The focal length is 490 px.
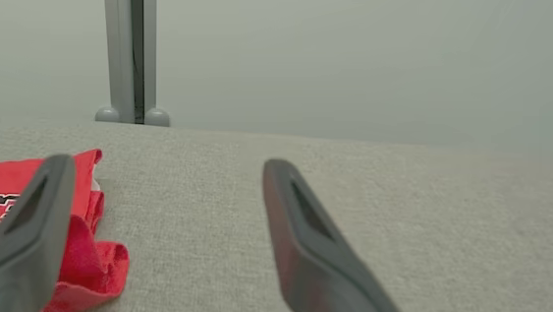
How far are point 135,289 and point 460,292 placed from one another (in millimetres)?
171

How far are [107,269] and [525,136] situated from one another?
2.262 feet

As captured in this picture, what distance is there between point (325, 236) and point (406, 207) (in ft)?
0.888

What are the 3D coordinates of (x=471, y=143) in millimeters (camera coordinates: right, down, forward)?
(275, -20, 762)

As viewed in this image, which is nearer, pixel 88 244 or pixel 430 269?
pixel 88 244

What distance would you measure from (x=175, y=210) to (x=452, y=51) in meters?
0.522

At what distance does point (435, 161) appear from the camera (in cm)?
42.0

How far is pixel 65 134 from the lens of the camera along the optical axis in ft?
1.254

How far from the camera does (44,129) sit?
385 millimetres

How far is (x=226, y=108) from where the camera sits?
72.1 cm

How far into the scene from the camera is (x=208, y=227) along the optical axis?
288 millimetres

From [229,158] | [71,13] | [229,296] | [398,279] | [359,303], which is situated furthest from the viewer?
[71,13]

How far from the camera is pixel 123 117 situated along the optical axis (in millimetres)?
712

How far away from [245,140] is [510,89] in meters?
0.465

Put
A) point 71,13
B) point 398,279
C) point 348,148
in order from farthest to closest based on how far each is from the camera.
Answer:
point 71,13 > point 348,148 > point 398,279

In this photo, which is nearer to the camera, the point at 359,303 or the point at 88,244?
the point at 359,303

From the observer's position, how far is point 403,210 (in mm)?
340

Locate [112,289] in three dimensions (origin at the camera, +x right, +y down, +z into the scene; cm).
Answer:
(-8.1, 6.7, 22.9)

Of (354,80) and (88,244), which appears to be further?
(354,80)

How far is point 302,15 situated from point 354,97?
0.143 metres

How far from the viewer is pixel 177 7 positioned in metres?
0.644

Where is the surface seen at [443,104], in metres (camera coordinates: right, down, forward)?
(0.227, -0.073, 0.731)

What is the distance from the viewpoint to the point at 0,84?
26.08 inches
